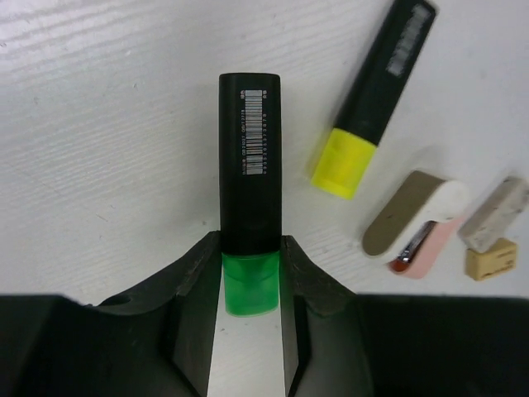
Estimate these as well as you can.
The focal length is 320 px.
When painting this scene from back to front, would the green highlighter @ <249, 95> be painted before the tan eraser @ <485, 265>?
no
If I crop a thin strip at a time from the left side, which of the tan eraser @ <485, 265> or the yellow-ended highlighter @ <369, 103> stays in the picture longer?
the tan eraser
If the grey eraser @ <489, 222> and the green highlighter @ <249, 95> were lined up directly in front of the lens without changing how far each is from it, which would stay fully visible, the grey eraser @ <489, 222> or the green highlighter @ <249, 95>?
the green highlighter
If you pan a magnifier upward starting at the photo's bottom edge, which of the grey eraser @ <489, 222> or the green highlighter @ <249, 95> does it pass over first?
the grey eraser
If you stuck a marker halfway between the green highlighter @ <249, 95> and the grey eraser @ <489, 222>, which side of the marker would the grey eraser @ <489, 222> be on, left or right?
right
Counting the yellow-ended highlighter @ <369, 103> and the grey eraser @ <489, 222>, how many lie further left in the image than the grey eraser @ <489, 222>: none or one?
one
